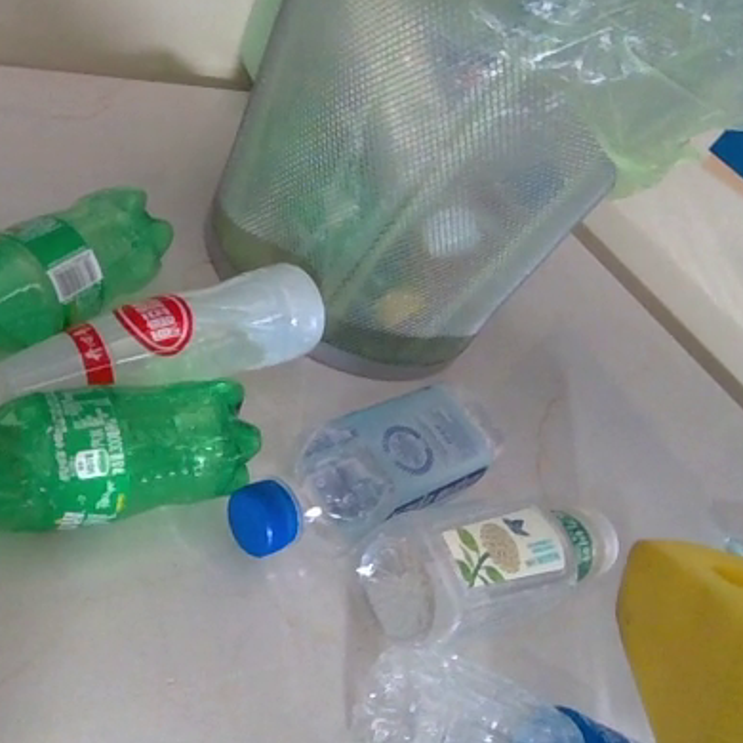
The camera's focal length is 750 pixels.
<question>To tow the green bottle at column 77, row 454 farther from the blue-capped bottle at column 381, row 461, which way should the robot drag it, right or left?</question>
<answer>Left.</answer>
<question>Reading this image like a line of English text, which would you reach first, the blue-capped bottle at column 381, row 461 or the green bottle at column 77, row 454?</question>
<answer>The green bottle.</answer>
